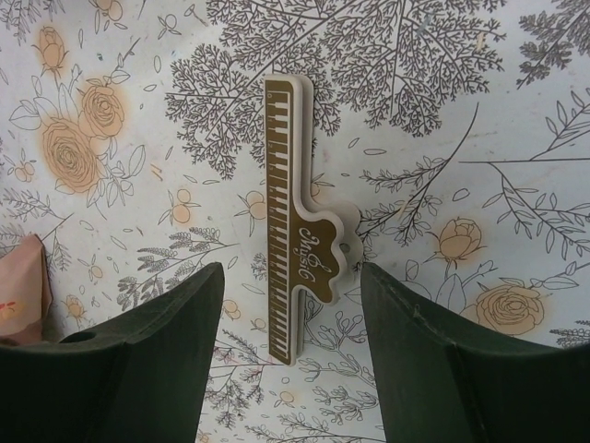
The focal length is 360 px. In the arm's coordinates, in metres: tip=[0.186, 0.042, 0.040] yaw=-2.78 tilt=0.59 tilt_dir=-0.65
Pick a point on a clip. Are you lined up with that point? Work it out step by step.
Clip: at (293, 231)
Going straight down, the gripper lands at: (304, 255)
Error right in the picture ≈ -0.006 m
Error up in the picture ≈ 0.010 m
Picture right, in the arm's axes = (cos(yaw), sin(yaw)) = (cos(-2.78), sin(-2.78)) = (-0.935, -0.354)
Picture up, in the arm's axes = (-sin(yaw), cos(yaw)) = (0.354, -0.935)
Move = error right × picture right + error up × picture up = -0.006 × (-0.935, -0.354) + 0.010 × (0.354, -0.935) = (0.009, -0.007) m
Goal = tip + move = (0.186, 0.042) + (0.009, -0.007) = (0.195, 0.035) m
Length of the move = √(0.009² + (-0.007)²) = 0.011 m
Lined up (within 0.02 m)? 0.011 < 0.02, so yes
